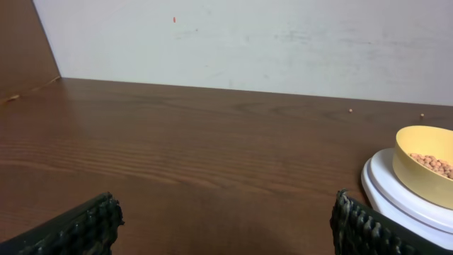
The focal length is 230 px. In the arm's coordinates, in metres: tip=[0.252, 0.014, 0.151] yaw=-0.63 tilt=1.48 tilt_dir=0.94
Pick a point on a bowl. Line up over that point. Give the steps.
Bowl: pixel (423, 140)
Spot straight below the gripper: below the picture
Gap right in the picture ≈ 0.272 m
Gap up in the picture ≈ 0.195 m
Picture right, in the arm's axes = (cos(yaw), sin(yaw)) = (cos(-0.63), sin(-0.63)) = (0.808, -0.589)
Picture up, in the arm's axes = (-sin(yaw), cos(yaw)) = (0.589, 0.808)
Move = gap right × picture right + gap up × picture up = 0.272 × (0.808, -0.589) + 0.195 × (0.589, 0.808) = (0.335, -0.003) m
Goal = tip + move = (0.252, 0.014) + (0.335, -0.003) = (0.587, 0.011) m
Distance to move = √(0.335² + (-0.003)²) = 0.335 m
Lined up before the move (within 0.02 m)? 0.335 ≥ 0.02, so no
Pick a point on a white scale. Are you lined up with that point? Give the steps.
White scale: pixel (423, 217)
Spot straight below the gripper: below the picture
Gap right in the picture ≈ 0.221 m
Gap up in the picture ≈ 0.101 m
Picture right, in the arm's axes = (cos(yaw), sin(yaw)) = (cos(-0.63), sin(-0.63)) = (0.808, -0.589)
Picture up, in the arm's axes = (-sin(yaw), cos(yaw)) = (0.589, 0.808)
Move = gap right × picture right + gap up × picture up = 0.221 × (0.808, -0.589) + 0.101 × (0.589, 0.808) = (0.238, -0.049) m
Goal = tip + move = (0.252, 0.014) + (0.238, -0.049) = (0.490, -0.035) m
Distance to move = √(0.238² + (-0.049)²) = 0.243 m
Lined up (within 0.02 m)? 0.243 ≥ 0.02, so no
